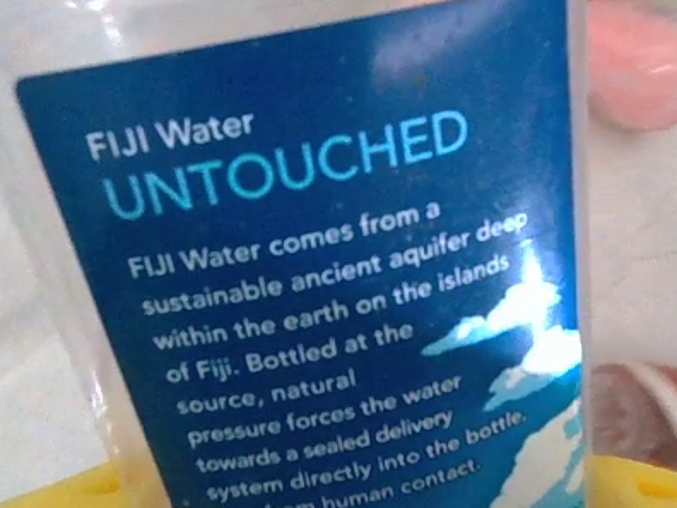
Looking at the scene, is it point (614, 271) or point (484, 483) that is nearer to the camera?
point (484, 483)

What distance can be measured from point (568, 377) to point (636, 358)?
1.043 ft

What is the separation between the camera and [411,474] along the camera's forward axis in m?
0.060

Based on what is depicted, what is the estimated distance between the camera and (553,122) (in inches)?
2.12

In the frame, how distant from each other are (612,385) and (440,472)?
0.869 feet

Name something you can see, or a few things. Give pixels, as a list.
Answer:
- clear bottle (339, 252)

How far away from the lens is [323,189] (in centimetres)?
5.1

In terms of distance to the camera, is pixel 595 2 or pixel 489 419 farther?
pixel 595 2

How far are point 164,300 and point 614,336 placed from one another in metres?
0.336

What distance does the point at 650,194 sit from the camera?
379 mm

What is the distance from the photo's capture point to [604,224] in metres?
0.366

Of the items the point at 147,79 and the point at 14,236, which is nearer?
the point at 147,79

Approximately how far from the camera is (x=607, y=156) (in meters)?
0.380

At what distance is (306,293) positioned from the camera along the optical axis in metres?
0.054

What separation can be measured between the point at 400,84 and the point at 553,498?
44 mm

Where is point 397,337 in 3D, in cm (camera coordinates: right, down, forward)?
(0.5, 0.7, 5.6)

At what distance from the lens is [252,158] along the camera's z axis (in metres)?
0.050

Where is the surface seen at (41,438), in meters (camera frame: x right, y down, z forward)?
(-0.119, 0.074, 0.279)
